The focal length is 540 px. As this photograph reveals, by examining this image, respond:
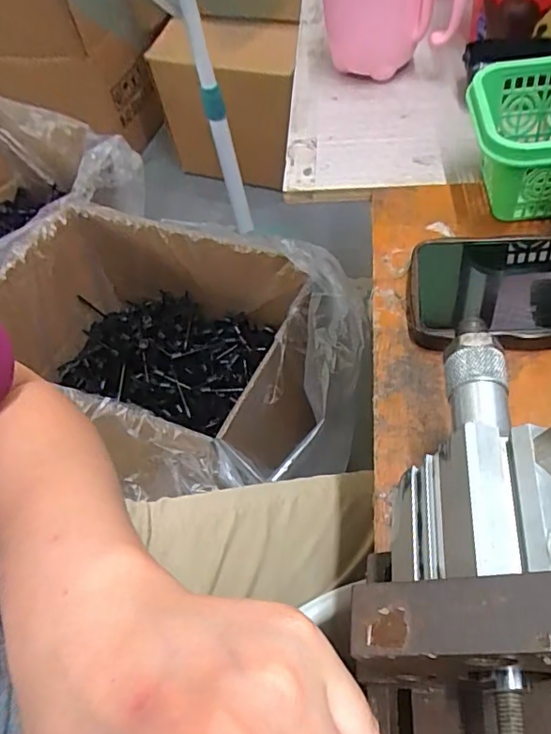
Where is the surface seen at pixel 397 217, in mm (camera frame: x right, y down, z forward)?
(87, -96, 384)

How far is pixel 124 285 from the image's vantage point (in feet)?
3.351

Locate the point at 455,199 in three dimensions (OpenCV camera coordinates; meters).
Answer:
(0.127, -0.109, 0.384)

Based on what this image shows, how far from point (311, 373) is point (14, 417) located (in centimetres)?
37.0

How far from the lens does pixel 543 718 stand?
0.494 ft

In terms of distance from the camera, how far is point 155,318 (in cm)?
92.6

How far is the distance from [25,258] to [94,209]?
0.123 meters

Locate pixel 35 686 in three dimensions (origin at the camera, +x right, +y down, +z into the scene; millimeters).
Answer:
(-63, 86, 138)

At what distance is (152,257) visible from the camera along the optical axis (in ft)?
3.016

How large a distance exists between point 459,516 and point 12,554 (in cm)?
14.9

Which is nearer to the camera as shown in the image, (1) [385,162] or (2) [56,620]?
(2) [56,620]

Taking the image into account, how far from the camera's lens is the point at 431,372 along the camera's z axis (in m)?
0.294

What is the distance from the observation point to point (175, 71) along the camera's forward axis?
1491mm

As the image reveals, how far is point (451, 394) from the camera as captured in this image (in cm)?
20.5

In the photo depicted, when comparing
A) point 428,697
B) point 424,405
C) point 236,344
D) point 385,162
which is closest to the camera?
point 428,697

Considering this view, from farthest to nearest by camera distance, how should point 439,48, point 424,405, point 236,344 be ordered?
point 236,344 > point 439,48 > point 424,405

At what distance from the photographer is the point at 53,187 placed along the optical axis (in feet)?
4.135

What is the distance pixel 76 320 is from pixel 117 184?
10.09 inches

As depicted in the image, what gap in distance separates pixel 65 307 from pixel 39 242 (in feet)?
0.377

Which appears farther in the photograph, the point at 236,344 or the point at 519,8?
the point at 236,344

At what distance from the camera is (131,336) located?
0.907 m

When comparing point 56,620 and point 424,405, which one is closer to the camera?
point 56,620

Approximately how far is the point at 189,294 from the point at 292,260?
0.250 m
